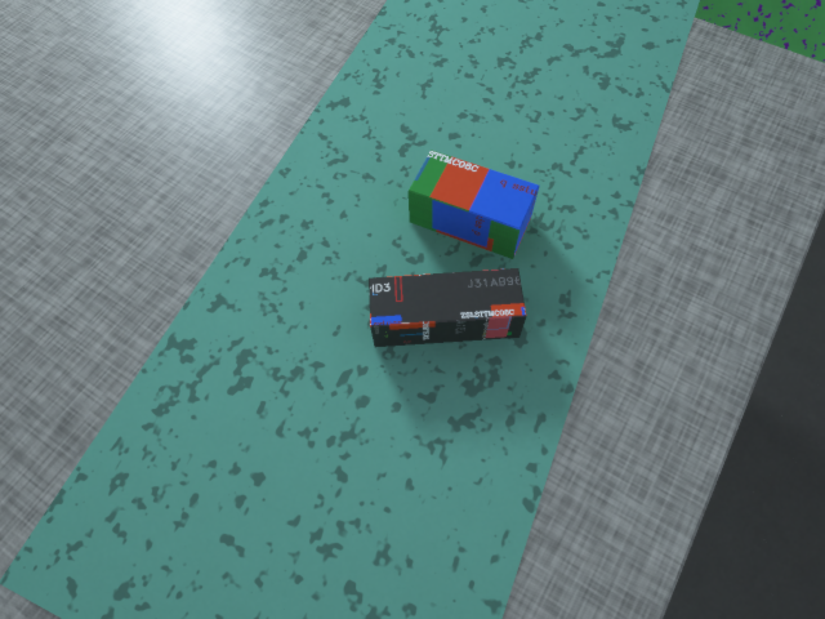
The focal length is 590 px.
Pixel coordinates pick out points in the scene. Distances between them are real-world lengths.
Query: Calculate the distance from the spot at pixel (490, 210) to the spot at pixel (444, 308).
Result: about 0.070 m
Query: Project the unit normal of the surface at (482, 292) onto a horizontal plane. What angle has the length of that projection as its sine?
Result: about 0°
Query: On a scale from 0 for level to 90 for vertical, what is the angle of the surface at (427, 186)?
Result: about 0°
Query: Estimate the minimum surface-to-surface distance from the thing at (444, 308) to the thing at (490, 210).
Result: about 0.024 m
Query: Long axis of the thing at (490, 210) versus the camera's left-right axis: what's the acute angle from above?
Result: about 24°
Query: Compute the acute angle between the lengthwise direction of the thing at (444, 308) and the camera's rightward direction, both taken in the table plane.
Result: about 4°
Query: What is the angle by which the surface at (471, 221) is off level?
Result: about 90°
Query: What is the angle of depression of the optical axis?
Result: about 63°
